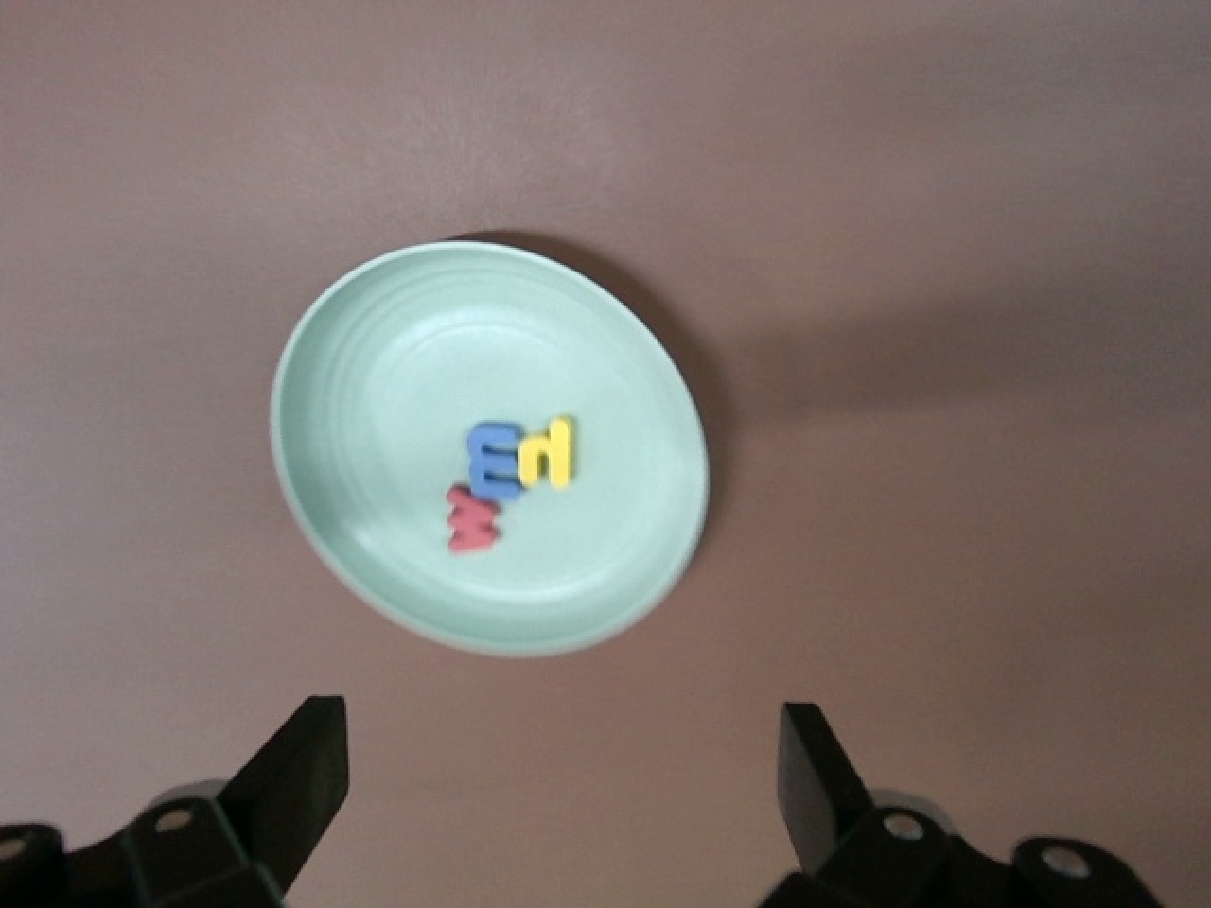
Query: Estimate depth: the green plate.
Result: Roughly 32.7 cm.
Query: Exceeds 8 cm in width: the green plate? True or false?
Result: True.
